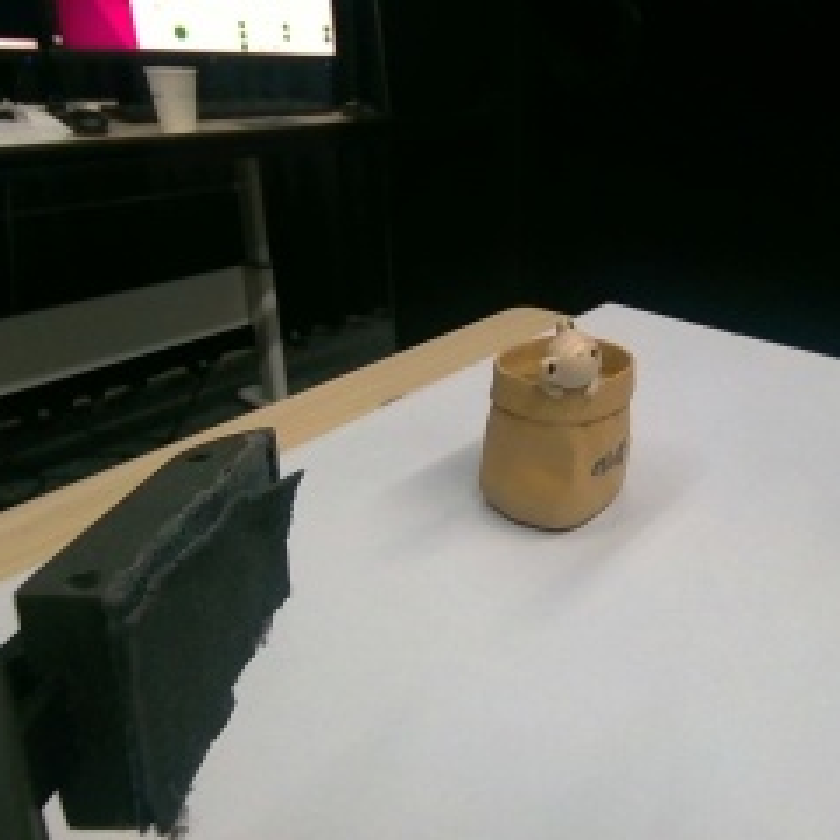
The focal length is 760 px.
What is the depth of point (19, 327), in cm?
152.0
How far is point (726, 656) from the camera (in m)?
0.313
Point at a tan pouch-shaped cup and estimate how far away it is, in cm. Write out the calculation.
Location: (558, 449)
Edge pixels: (544, 530), (573, 325)
Size in pixels = √((573 − 544)² + (530 − 325)²) = 207 px
Physical size ≈ 10.3 cm
Depth = focal length × physical size ÷ size in pixels = 760 × 10.3 ÷ 207 = 37.8 cm
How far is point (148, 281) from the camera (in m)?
1.685
